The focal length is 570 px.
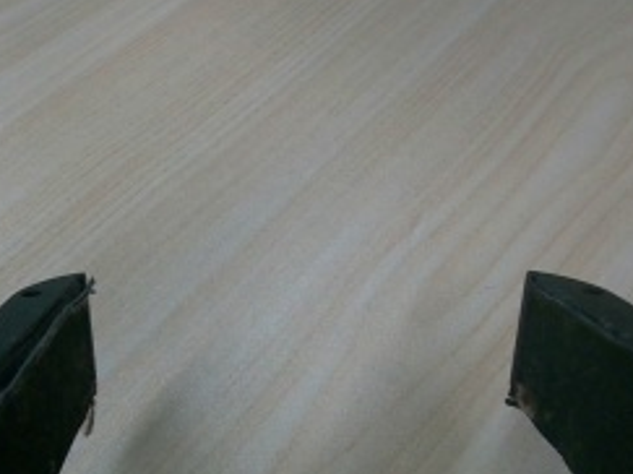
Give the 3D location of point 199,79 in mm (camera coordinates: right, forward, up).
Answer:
(-36, 170, 47)

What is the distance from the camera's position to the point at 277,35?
183 millimetres

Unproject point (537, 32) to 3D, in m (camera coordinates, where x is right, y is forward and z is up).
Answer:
(0.068, 0.186, 0.064)

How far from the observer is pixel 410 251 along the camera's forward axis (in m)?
0.139

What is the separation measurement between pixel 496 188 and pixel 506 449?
0.217ft

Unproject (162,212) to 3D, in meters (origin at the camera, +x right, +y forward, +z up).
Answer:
(-0.040, 0.143, 0.006)

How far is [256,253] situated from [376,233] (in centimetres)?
3.0

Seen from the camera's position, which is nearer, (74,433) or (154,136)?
(74,433)

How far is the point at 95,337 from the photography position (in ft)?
0.403

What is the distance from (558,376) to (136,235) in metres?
0.099

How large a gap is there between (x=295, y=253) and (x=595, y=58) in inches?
4.47

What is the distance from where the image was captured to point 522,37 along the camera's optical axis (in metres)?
0.185

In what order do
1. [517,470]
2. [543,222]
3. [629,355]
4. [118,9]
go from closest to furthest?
[629,355] < [517,470] < [543,222] < [118,9]

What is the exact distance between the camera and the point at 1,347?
0.067 m

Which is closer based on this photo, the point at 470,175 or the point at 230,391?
the point at 230,391

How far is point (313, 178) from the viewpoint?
0.151 metres

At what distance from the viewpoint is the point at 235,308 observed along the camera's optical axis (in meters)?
0.129

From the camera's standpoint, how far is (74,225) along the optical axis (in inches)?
5.49

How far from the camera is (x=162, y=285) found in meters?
0.131

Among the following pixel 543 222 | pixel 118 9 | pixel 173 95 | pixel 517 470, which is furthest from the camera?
pixel 118 9

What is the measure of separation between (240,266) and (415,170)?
5.4 cm

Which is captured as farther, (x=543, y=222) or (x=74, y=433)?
(x=543, y=222)

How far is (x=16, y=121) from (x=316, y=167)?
89mm
